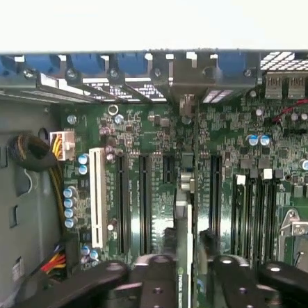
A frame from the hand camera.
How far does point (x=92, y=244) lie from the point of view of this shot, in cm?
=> roughly 24 cm
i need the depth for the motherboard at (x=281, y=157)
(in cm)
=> roughly 23 cm
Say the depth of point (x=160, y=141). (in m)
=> roughly 0.24 m
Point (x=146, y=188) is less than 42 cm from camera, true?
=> yes
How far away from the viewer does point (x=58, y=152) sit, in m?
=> roughly 0.22 m
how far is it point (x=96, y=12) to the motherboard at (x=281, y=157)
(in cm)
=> roughly 20 cm
